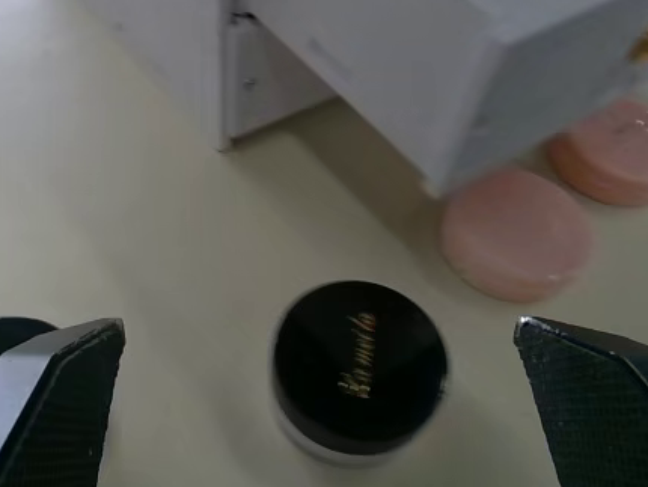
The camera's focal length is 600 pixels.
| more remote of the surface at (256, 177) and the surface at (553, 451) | The surface at (256, 177). |
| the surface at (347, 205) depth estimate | 24.0 cm. |
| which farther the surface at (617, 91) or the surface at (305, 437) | The surface at (617, 91). |
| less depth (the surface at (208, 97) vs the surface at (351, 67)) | The surface at (351, 67). |
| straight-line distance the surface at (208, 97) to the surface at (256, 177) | 3.7 cm. |
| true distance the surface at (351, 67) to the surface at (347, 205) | 7.5 cm. |
